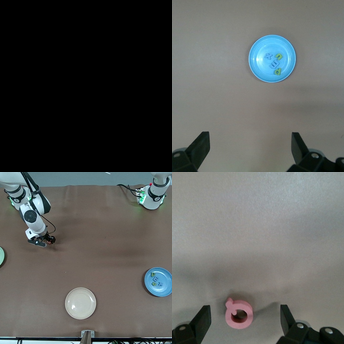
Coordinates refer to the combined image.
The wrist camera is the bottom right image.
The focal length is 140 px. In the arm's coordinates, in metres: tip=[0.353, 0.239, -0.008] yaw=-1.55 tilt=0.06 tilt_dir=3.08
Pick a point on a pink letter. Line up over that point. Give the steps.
Pink letter: pixel (239, 314)
Going straight down, the gripper lands at: (245, 308)
Offset right in the image ~ -0.007 m
Offset up in the image ~ -0.007 m
Image right, in the arm's axes = (cos(yaw), sin(yaw)) = (cos(-1.55), sin(-1.55)) = (0.021, -1.000)
Image up, in the arm's axes = (-sin(yaw), cos(yaw)) = (1.000, 0.021)
Move = offset right * image right + offset up * image up = -0.007 * (0.021, -1.000) + (-0.007) * (1.000, 0.021) = (-0.007, 0.007) m
Goal = tip + move = (0.353, 0.239) + (-0.007, 0.007) = (0.346, 0.246) m
Distance to move = sqrt((-0.007)**2 + 0.007**2) = 0.010 m
Already lined up (within 0.02 m)? 0.010 < 0.02, so yes
